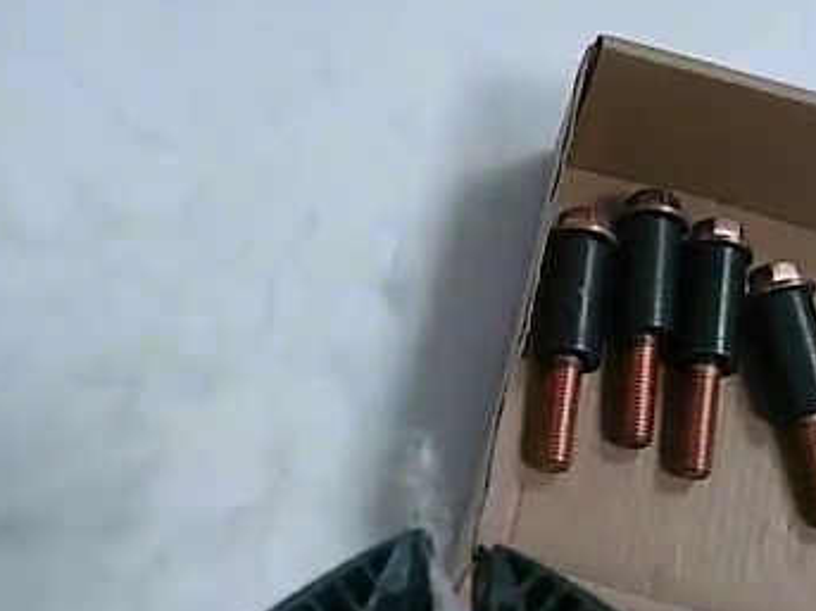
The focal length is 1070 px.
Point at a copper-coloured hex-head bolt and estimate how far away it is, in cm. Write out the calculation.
Position in the image: (581, 248)
Opposite edges: (551, 472), (584, 207)
Apparent size = sqrt((584 - 551)^2 + (472 - 207)^2) = 267 px
Real size: about 7.5 cm
Distance from the camera = focal length * real size / apparent size = 1070 * 7.5 / 267 = 30.1 cm
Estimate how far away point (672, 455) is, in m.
0.288
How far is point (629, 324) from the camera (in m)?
0.290
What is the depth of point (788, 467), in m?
0.296
